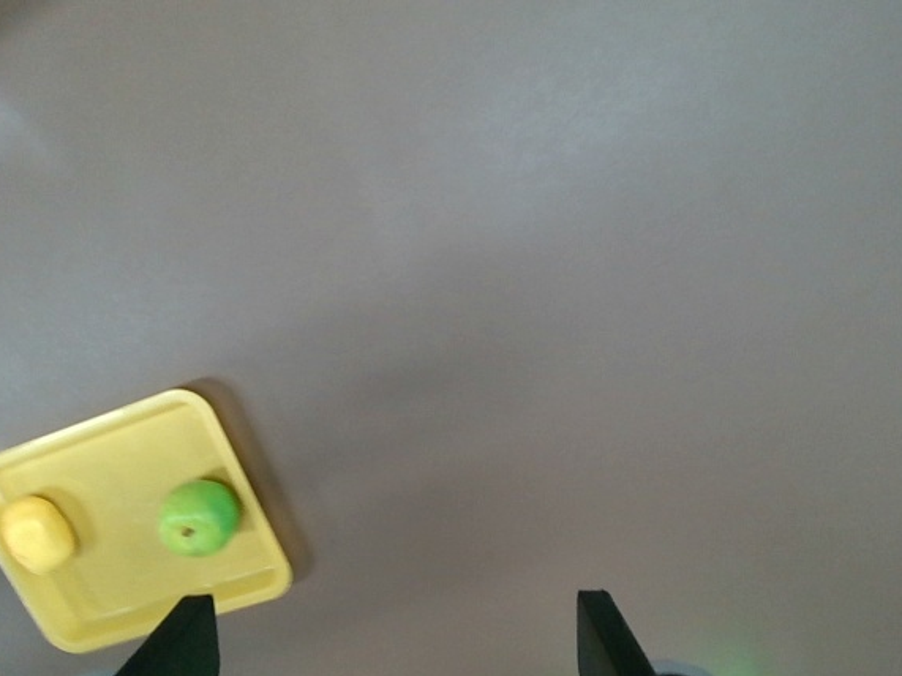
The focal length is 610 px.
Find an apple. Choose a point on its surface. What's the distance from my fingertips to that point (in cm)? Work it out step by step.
Where the fingertips would meet: pixel (397, 604), depth ≈ 16.4 cm
Apple: pixel (201, 512), depth ≈ 62.6 cm
Forward = object depth - fingertip depth = 62.6 - 16.4 = 46.2 cm
Right of the fingertips ≈ -23.2 cm
Down from the fingertips ≈ 7.5 cm
Straight-line distance = √(forward² + right² + down²) = √(46.2² + (-23.2)² + 7.5²) = 52.2 cm
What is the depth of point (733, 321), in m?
0.592
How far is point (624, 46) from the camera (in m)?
0.533
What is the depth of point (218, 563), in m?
0.719
